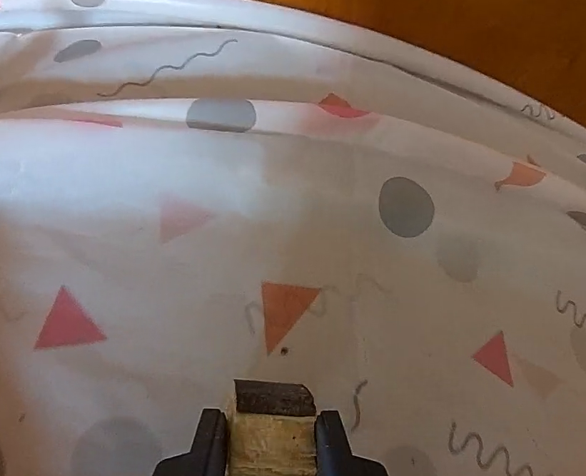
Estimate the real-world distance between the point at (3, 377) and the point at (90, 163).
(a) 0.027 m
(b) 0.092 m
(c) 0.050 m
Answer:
(b) 0.092 m
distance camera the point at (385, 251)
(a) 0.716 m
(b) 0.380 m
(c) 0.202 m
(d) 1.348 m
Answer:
(c) 0.202 m
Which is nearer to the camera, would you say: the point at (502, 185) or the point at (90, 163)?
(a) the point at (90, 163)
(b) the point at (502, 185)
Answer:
(a) the point at (90, 163)
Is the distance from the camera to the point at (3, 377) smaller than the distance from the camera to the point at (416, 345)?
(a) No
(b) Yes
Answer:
(b) Yes
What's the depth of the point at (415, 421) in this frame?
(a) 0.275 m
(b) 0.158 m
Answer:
(b) 0.158 m
